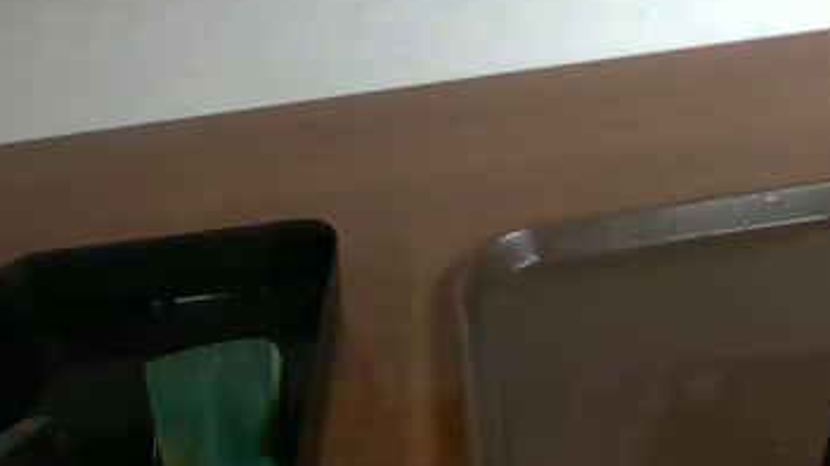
**Question:** quick check: the black tray at (48, 339) left or right of the tool tip
Reply in plain English.
**Answer:** From what I can see, left.

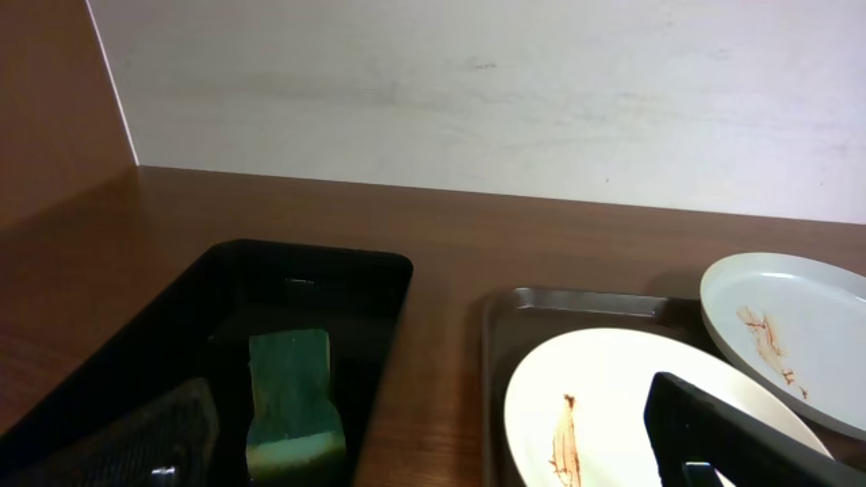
**Question:** quick check: the black tray at (257, 288) left or right of the tool tip
Reply in plain English.
**Answer:** From what I can see, left.

